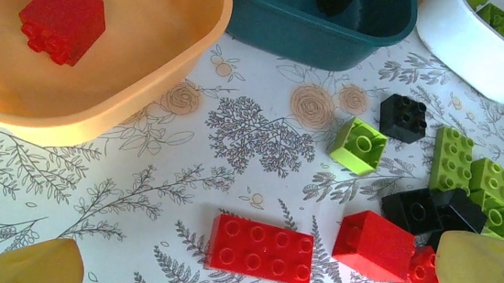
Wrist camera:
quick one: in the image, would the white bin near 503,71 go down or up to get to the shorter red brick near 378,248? down
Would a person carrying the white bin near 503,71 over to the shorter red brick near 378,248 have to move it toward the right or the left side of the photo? left
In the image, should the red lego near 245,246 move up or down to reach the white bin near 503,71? up
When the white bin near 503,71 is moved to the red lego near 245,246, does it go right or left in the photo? left
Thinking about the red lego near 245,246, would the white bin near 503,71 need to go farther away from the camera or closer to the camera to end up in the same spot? closer
